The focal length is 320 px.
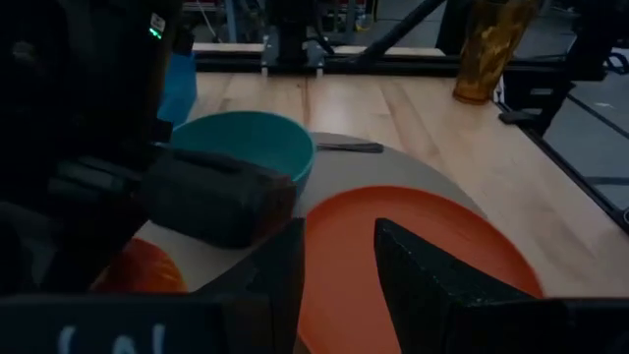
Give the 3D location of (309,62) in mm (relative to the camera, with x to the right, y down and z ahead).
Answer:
(-15, -230, 622)

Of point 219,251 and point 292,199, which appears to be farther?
point 219,251

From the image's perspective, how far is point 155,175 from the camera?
9.3cm

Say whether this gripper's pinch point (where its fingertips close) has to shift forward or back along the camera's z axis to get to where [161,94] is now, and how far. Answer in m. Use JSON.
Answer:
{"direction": "forward", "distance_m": 0.025}

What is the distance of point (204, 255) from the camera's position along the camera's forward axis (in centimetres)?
28.8

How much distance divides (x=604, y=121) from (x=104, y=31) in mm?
2986

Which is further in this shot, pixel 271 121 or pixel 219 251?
pixel 271 121

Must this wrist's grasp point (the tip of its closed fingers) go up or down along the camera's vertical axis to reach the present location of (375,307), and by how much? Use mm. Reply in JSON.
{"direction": "down", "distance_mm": 80}

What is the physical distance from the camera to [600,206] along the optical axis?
35.9 cm

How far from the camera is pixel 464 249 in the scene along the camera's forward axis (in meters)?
0.290

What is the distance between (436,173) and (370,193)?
124mm

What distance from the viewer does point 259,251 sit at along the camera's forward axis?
78mm

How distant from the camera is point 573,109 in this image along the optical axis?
2455 mm

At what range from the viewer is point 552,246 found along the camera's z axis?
1.024 feet

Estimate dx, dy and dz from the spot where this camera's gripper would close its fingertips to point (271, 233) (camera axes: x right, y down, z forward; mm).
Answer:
(-26, 0, 3)

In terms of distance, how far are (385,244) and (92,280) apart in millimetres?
132

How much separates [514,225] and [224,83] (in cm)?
51.0

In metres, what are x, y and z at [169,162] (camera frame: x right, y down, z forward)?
(-0.045, -0.005, 0.096)

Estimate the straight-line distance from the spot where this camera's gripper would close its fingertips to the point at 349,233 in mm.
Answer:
193

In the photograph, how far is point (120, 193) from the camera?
114 millimetres

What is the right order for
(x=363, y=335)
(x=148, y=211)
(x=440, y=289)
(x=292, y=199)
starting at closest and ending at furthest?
(x=440, y=289), (x=148, y=211), (x=292, y=199), (x=363, y=335)

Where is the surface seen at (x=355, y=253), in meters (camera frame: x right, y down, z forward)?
(0.035, 0.065, 0.284)

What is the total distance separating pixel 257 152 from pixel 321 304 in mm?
189

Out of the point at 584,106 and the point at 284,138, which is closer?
the point at 284,138

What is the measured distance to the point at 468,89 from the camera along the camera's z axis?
54.6 centimetres

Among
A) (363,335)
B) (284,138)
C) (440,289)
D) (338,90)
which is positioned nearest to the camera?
(440,289)

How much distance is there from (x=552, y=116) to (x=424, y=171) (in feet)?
1.644
